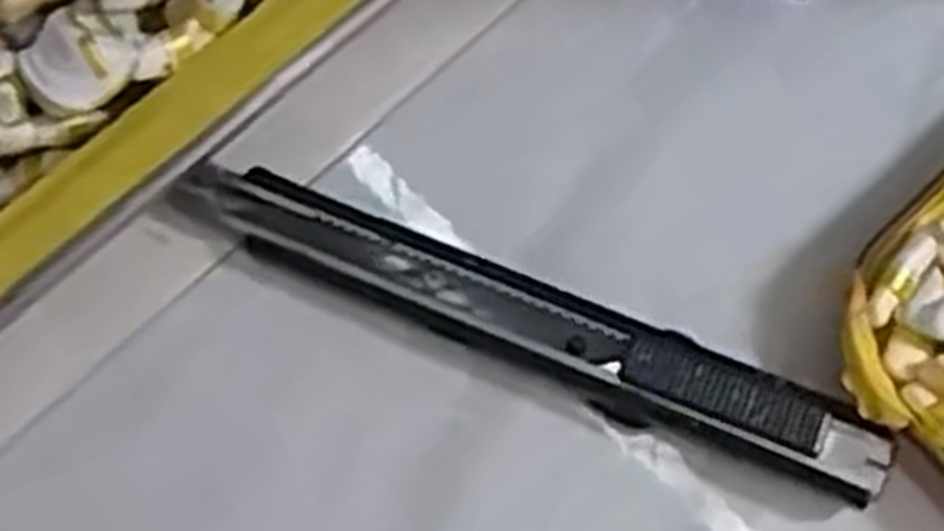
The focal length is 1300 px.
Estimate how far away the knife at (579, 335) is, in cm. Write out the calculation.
Edge pixels: (179, 190), (888, 472)
Actual size parallel to the image plane ≈ 13.5 cm
Size in the image = sqrt((888 - 179)^2 + (472 - 190)^2) = 763 px
Depth = focal length * actual size / size in the image = 1300 * 13.5 / 763 = 23.0 cm
